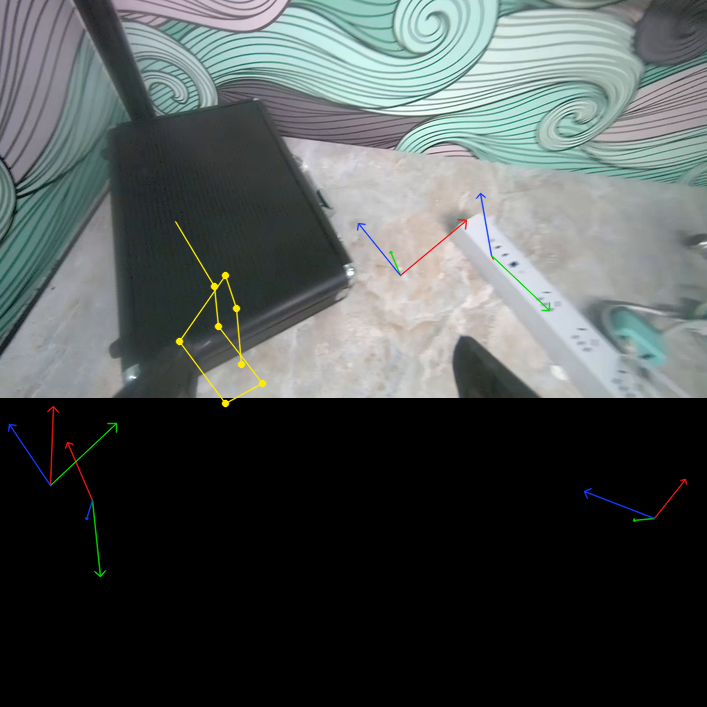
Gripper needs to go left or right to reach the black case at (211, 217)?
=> left
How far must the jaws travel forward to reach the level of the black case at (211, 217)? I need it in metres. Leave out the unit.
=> 0.190
